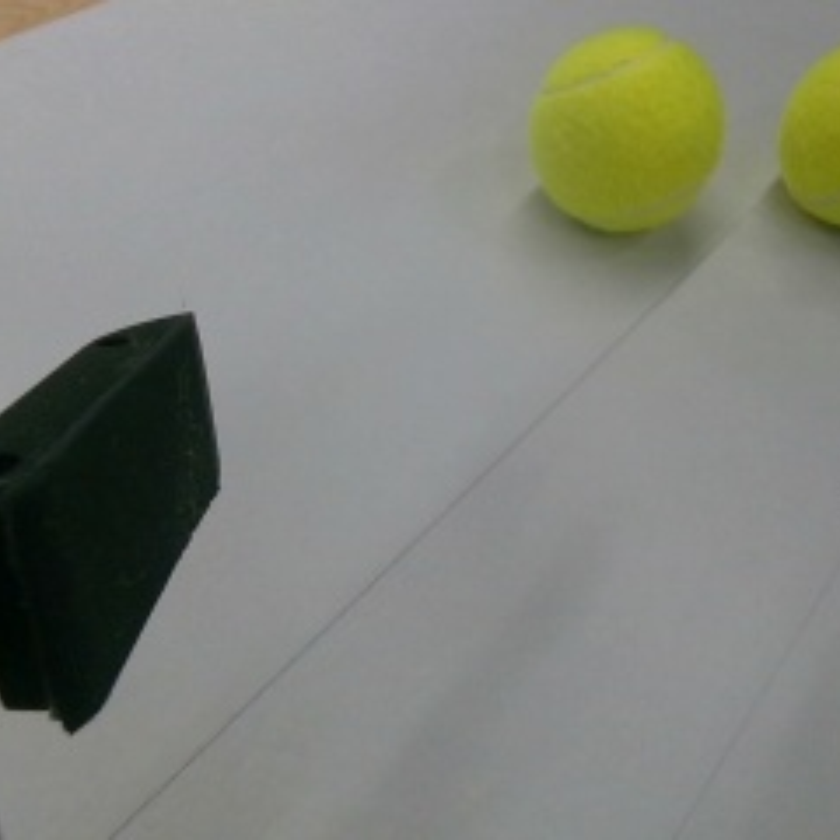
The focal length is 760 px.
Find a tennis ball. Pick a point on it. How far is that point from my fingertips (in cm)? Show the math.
Where the fingertips would meet: pixel (519, 387), depth ≈ 10.8 cm
Tennis ball: pixel (628, 110), depth ≈ 23.5 cm
Forward = object depth - fingertip depth = 23.5 - 10.8 = 12.7 cm
Right of the fingertips ≈ 3.9 cm
Down from the fingertips ≈ -9.2 cm
Distance = sqrt(forward^2 + right^2 + down^2) = sqrt(12.7^2 + 3.9^2 + (-9.2)^2) = 16.2 cm
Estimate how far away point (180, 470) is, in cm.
8.8
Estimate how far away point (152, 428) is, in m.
0.083
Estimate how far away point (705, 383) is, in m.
0.245
